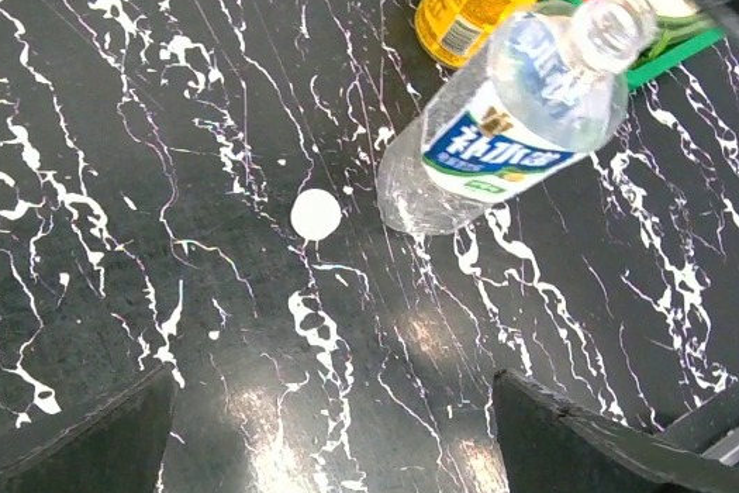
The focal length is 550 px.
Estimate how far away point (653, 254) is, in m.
0.46
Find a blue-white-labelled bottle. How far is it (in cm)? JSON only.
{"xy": [539, 99], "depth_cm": 24.0}
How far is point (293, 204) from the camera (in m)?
0.37
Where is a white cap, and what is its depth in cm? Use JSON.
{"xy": [314, 211], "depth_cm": 36.2}
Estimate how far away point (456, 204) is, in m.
0.33
